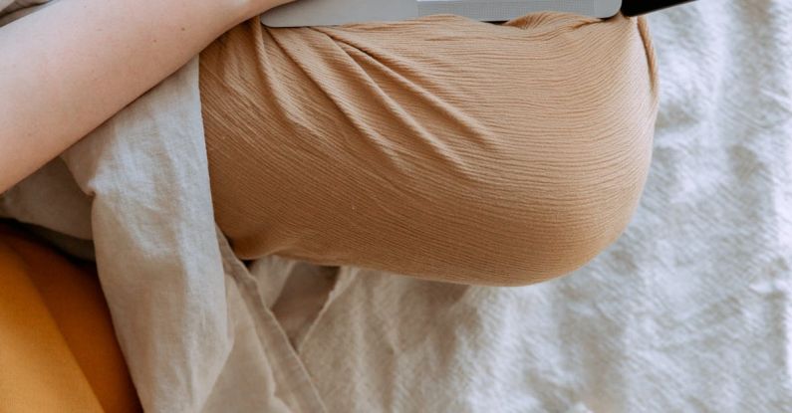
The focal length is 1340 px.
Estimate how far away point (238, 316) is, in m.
0.984
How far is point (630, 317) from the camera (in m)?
1.136
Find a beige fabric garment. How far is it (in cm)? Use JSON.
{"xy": [431, 144], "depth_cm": 85.9}
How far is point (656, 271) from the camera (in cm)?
115.1
